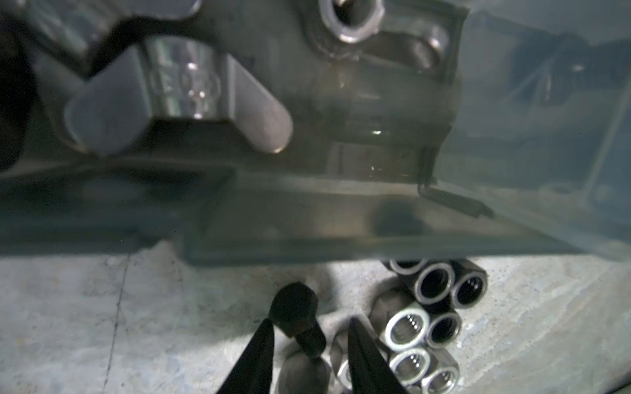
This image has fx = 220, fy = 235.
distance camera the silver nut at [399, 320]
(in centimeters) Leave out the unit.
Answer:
10.4
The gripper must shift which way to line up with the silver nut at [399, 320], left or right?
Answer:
right
